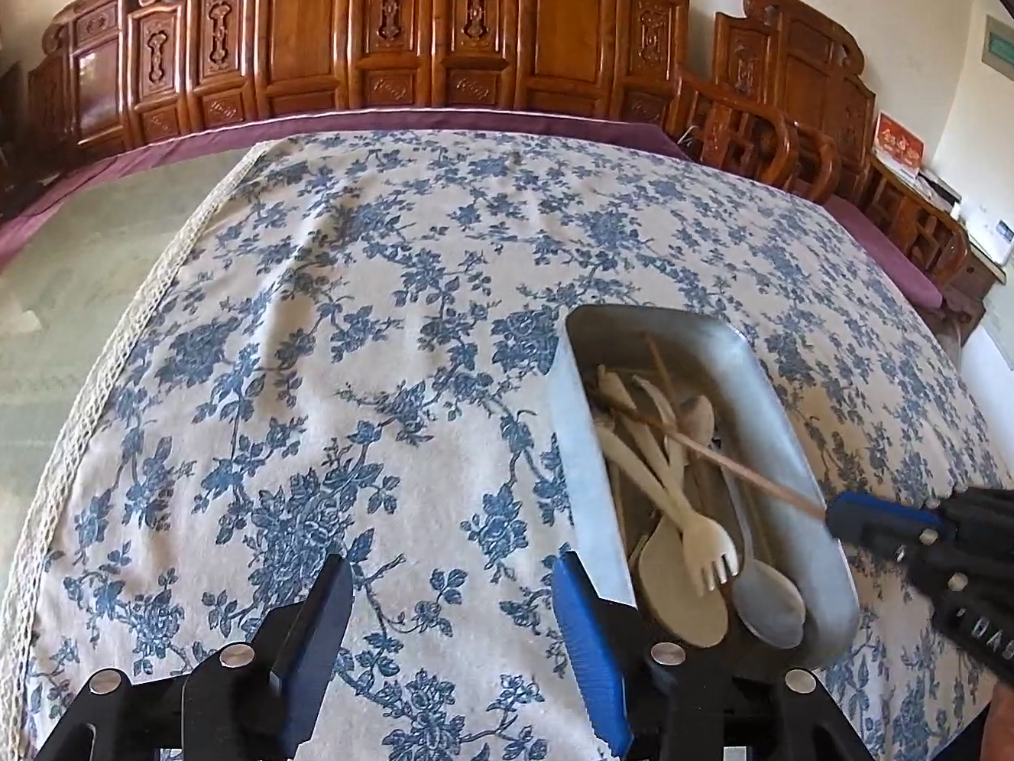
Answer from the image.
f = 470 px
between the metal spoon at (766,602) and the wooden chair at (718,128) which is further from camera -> The wooden chair, by depth.
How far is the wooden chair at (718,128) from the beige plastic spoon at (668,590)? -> Straight line: 1144mm.
